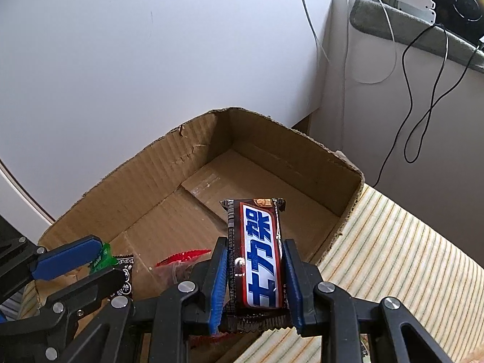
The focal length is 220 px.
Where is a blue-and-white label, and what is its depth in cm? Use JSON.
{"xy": [262, 292], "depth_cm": 9.2}
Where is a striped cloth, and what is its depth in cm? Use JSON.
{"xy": [387, 253], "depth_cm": 17.8}
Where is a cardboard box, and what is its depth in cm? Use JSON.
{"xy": [156, 207], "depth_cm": 21.9}
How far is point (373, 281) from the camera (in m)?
0.163
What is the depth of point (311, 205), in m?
0.214
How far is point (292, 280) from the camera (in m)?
0.084
